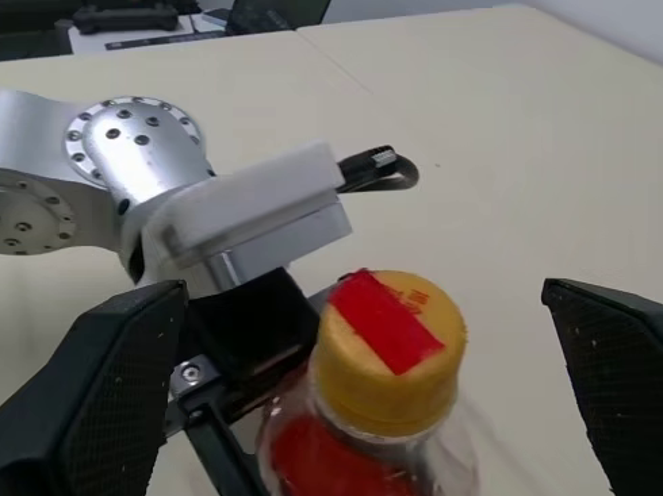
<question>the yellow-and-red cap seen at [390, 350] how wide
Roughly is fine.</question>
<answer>About 3 cm.</answer>
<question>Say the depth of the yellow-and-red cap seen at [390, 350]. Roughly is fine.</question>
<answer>About 10 cm.</answer>
